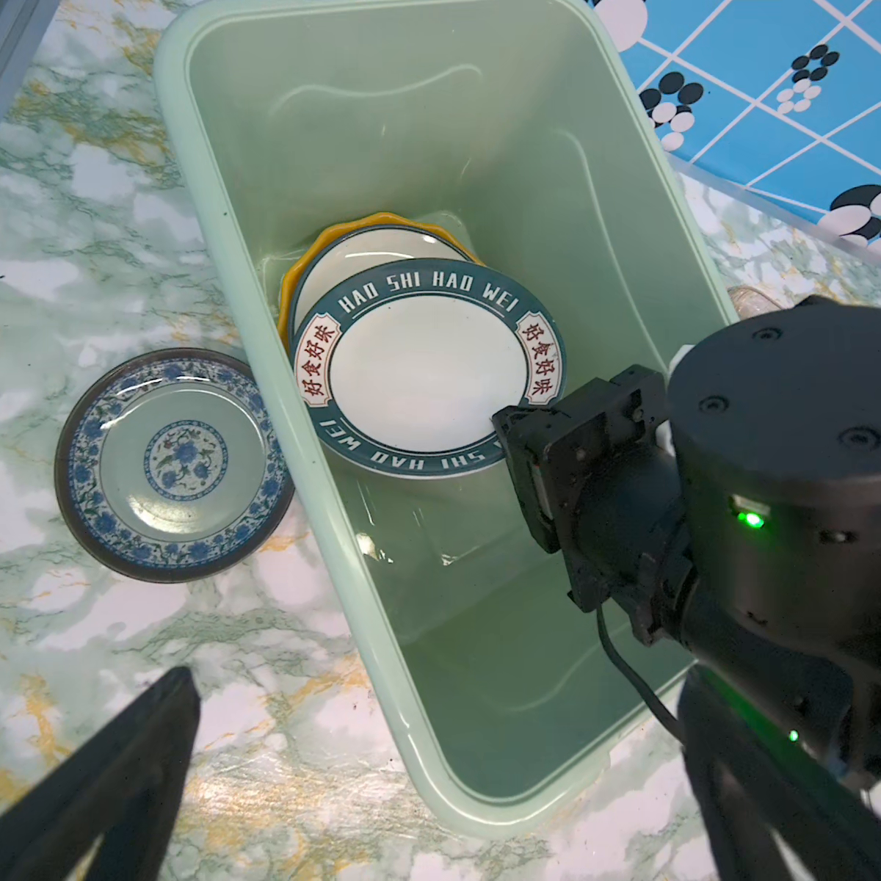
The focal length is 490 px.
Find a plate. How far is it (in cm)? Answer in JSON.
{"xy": [172, 481], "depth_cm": 35.1}
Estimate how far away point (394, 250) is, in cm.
41.5
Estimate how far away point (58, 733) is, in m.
0.308
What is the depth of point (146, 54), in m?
0.405
